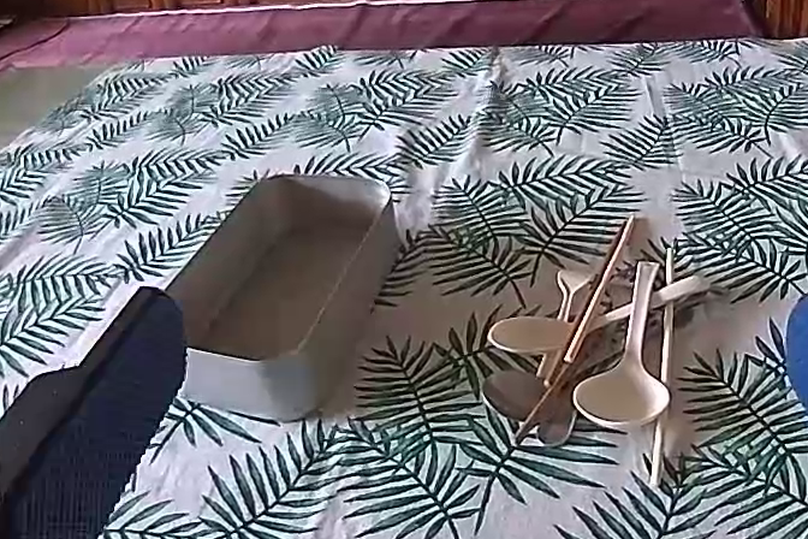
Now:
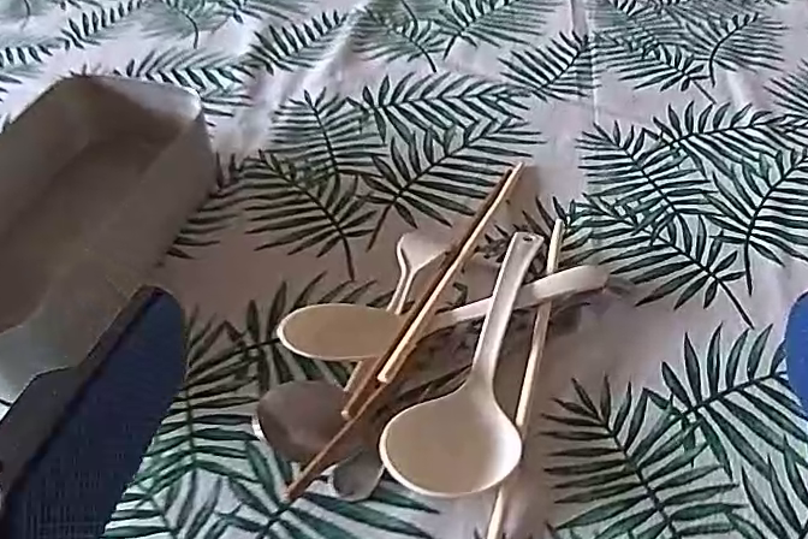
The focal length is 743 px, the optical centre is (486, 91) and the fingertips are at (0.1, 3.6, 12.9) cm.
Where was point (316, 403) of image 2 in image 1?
[524, 380]
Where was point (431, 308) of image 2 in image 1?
[589, 316]
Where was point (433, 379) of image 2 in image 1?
[599, 361]
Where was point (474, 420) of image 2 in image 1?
[633, 383]
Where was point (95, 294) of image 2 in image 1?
[337, 330]
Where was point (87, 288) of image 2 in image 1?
[333, 330]
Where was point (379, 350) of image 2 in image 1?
[559, 345]
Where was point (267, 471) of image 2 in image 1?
[488, 436]
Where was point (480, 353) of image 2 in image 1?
[629, 341]
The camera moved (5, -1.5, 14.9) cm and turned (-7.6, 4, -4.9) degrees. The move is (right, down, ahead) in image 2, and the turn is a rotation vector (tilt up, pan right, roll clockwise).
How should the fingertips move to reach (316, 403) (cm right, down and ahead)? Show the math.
Same point in image 1: (524, 380)
Lens distortion: too large to triangulate
Depth: about 28.5 cm
Right of the camera: about -7.1 cm
Down from the camera: about 13.0 cm
Offset = (right, down, depth) - fingertips = (-7.1, 13.0, 28.5) - (0.1, 3.6, 12.9) = (-7.2, 9.4, 15.6) cm
Would the fingertips close on that exact spot? no
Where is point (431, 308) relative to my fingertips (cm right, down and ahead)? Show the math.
Same point in image 1: (589, 316)
Lens distortion: small
With the camera's turn undone = (589, 316) rotated by (7.6, -4, 4.9) degrees = (519, 216)
Shift in y = 216 - 308 = -92 px
Pixels from centre = 216 - 91 = 125 px
Depth = (focal length * move down - pixels from centre * move ahead) / shift = (743 * (-1.5) - 125 * 14.9) / (-92) = (-1114.5 - 1862.5) / (-92) = -2977 / (-92) = 32.4 cm
Right of the camera: about -2.5 cm
Down from the camera: about 9.7 cm
Offset = (right, down, depth) - fingertips = (-2.5, 9.7, 32.4) - (0.1, 3.6, 12.9) = (-2.6, 6.1, 19.5) cm
Would the fingertips close on that exact spot? no
